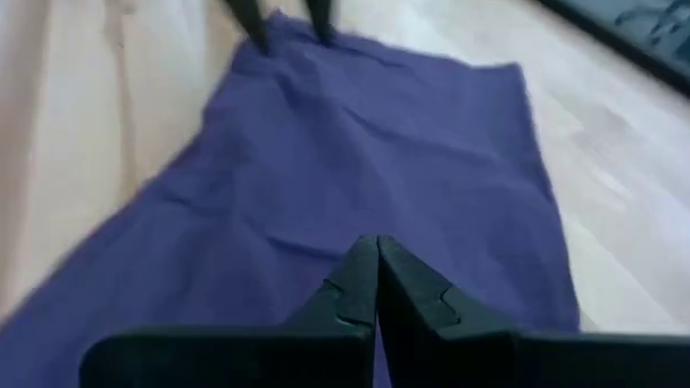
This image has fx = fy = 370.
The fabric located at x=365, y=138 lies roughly 14.0 centimeters from the fingertips.
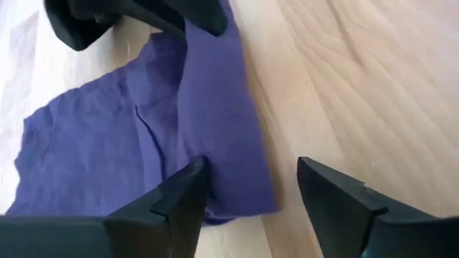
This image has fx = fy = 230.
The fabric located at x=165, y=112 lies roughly 6.9 centimeters from the fingertips.
